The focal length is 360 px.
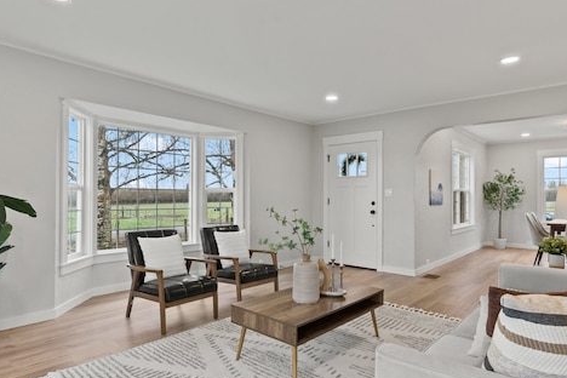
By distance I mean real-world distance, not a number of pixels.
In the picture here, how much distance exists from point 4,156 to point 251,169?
2.97 m

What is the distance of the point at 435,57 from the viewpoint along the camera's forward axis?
342cm

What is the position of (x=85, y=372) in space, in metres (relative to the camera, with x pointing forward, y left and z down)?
(2.39, 1.31, 1.21)

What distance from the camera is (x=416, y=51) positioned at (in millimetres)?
3288

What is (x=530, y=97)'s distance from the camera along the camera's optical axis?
4.32 m

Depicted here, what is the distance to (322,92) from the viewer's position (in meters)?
4.60

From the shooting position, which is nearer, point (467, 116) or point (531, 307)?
point (531, 307)

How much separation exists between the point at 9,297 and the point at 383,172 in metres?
4.78

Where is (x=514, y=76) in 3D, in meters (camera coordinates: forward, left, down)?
(3.91, -2.48, -1.20)

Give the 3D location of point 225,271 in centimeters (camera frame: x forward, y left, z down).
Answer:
(384, 61, 88)

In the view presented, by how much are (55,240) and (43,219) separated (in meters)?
0.23

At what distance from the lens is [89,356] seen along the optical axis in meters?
2.65

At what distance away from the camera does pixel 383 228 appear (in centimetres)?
562

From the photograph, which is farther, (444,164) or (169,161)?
(444,164)

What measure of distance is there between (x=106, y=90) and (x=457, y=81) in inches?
151

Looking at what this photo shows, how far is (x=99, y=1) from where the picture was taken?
2.51 m

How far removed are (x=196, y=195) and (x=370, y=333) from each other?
3105 millimetres

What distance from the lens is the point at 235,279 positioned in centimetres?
375

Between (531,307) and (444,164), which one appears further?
(444,164)

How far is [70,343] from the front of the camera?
9.48ft

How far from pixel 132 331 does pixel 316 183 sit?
4.05 m

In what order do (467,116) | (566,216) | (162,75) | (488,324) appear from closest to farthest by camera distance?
(488,324) < (566,216) < (162,75) < (467,116)

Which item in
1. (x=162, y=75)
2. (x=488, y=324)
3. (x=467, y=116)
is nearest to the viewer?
(x=488, y=324)
